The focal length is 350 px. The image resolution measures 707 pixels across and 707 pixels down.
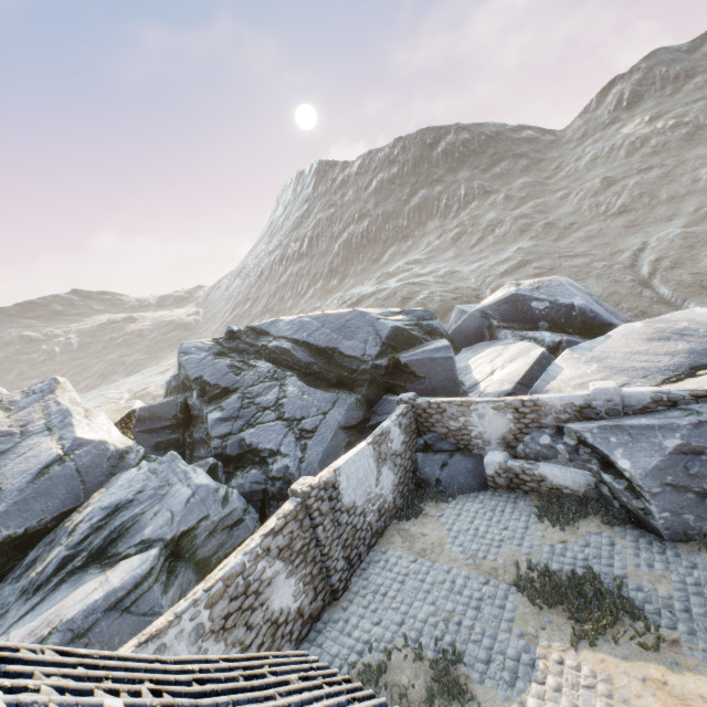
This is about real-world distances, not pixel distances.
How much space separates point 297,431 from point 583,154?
84.1 metres

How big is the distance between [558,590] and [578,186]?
7037cm

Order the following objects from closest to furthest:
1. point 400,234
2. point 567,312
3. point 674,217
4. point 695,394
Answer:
1. point 695,394
2. point 567,312
3. point 674,217
4. point 400,234

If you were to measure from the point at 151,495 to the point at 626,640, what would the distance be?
42.1ft

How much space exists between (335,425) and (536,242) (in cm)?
4630

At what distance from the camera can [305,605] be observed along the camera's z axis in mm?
8625

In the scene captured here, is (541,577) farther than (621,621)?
Yes

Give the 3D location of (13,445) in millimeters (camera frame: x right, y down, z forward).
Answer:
(-13303, 3612, 13844)

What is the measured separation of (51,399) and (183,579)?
1201cm

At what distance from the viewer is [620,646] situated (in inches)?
266

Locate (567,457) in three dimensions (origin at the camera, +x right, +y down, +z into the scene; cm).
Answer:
(646, 316, 1069)

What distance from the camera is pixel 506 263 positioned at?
4338cm

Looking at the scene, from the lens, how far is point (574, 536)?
9453mm

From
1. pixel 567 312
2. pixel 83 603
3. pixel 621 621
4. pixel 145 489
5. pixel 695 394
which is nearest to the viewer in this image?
pixel 621 621

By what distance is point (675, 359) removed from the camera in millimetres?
12812

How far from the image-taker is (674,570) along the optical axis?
25.9 feet

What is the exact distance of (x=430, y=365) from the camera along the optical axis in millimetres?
15633

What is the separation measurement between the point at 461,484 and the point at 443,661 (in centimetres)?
596

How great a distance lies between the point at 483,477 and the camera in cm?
1246

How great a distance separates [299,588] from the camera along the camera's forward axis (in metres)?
8.53

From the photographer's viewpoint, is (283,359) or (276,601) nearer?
(276,601)

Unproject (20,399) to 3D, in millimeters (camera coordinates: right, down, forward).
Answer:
(-15664, 2156, 16625)

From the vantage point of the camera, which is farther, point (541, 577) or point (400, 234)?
point (400, 234)
